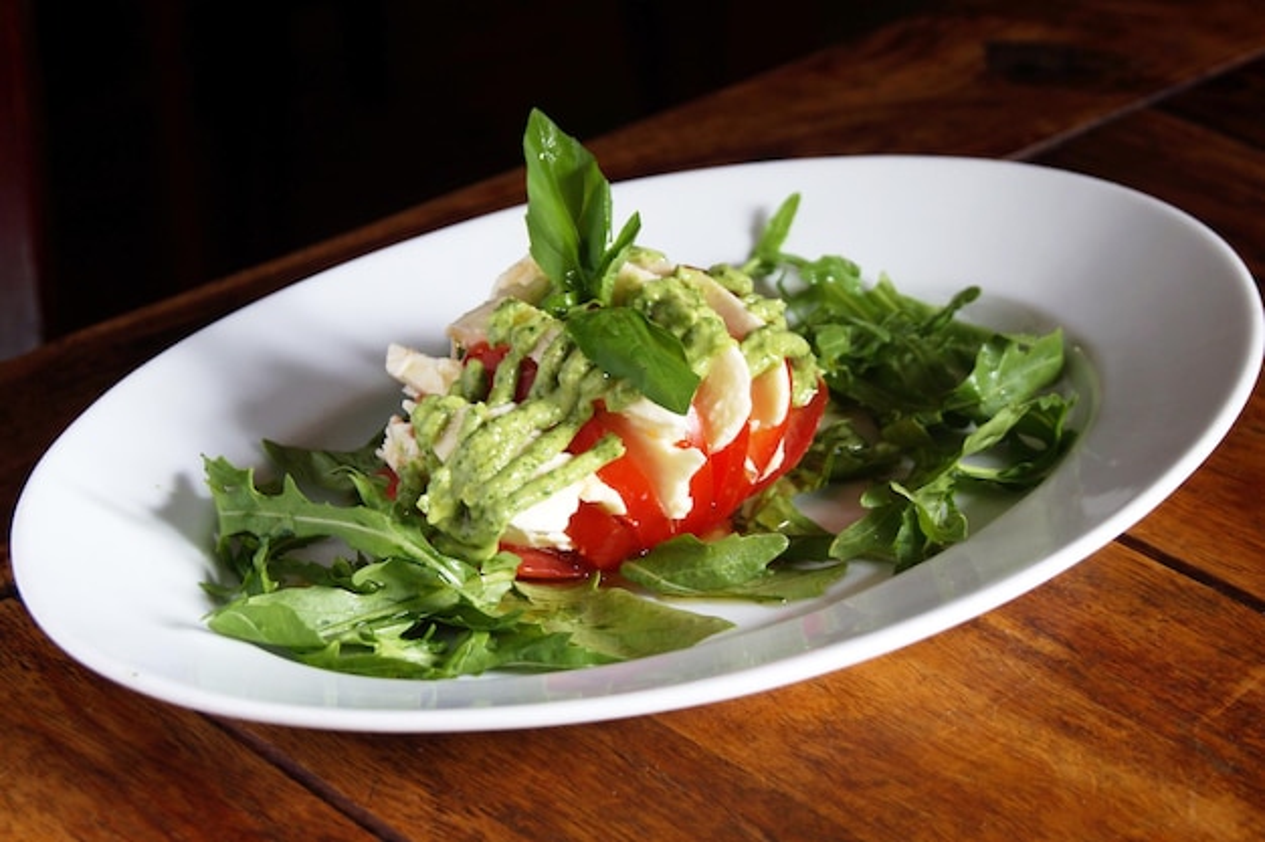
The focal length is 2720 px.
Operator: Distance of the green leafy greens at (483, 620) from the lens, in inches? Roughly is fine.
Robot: Roughly 22 inches.
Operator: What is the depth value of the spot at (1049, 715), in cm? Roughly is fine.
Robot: The spot at (1049, 715) sits about 54 centimetres away.
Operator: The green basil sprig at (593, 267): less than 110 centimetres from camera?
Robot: yep
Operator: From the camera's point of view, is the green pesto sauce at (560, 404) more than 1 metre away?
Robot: nope
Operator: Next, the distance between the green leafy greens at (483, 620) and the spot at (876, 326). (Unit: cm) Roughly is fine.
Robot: That's roughly 16 centimetres.
